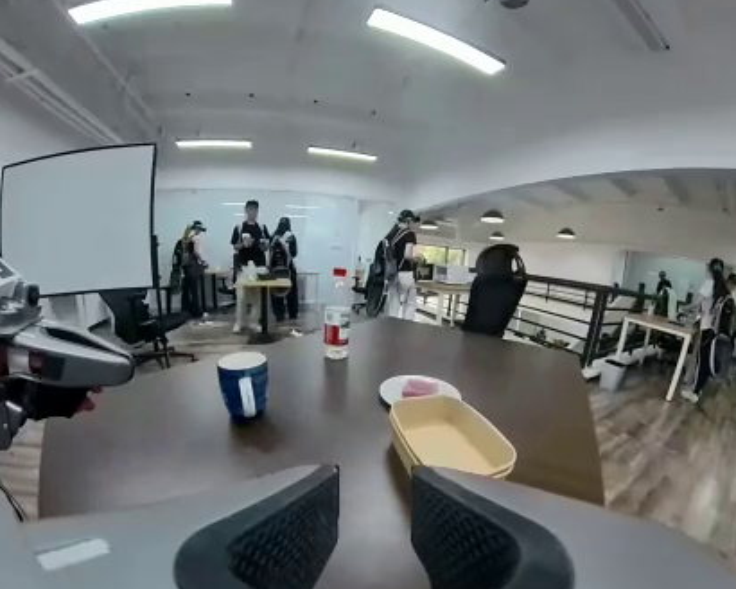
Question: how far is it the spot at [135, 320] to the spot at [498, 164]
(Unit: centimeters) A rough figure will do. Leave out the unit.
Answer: 459

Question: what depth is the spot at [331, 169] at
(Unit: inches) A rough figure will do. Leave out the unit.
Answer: 203

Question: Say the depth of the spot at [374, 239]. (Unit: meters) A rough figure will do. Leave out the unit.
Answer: 5.94

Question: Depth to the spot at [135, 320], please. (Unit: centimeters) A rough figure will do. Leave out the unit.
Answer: 184

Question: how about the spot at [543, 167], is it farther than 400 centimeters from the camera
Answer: no

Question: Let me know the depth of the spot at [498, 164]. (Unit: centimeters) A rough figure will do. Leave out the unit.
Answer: 348

